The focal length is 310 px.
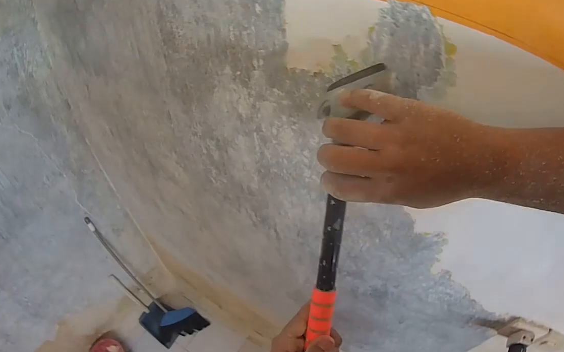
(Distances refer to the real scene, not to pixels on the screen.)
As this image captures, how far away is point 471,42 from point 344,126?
0.445 feet

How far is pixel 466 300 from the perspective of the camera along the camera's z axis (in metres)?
0.437

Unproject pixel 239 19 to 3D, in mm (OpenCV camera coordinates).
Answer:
(-51, -182, 332)

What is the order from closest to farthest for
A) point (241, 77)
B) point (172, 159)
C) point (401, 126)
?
1. point (401, 126)
2. point (241, 77)
3. point (172, 159)

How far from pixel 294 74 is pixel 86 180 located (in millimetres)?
1192

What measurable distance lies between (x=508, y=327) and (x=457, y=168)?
1.460 ft

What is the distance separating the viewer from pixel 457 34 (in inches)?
8.35

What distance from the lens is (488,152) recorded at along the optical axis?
18.4 cm

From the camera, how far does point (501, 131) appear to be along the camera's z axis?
18.2 centimetres

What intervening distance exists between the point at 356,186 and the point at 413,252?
10.59 inches

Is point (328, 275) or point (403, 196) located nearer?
point (403, 196)

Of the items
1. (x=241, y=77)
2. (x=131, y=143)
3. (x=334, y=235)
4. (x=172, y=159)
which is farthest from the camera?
(x=131, y=143)

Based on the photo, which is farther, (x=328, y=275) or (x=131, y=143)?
(x=131, y=143)

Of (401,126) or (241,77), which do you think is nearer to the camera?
(401,126)

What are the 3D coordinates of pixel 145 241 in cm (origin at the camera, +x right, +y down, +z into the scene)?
(-76.3, 36.2, 160.3)

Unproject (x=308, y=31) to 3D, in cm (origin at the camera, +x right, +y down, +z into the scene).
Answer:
(2.6, -14.9, 29.8)

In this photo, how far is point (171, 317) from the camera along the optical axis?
5.656 ft

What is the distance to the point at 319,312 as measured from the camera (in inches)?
11.39

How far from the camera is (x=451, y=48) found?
0.224 meters

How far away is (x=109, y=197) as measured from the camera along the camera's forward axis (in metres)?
1.306

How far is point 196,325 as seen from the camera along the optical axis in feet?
5.804

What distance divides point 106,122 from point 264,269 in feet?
2.088

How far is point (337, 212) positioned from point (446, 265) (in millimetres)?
256
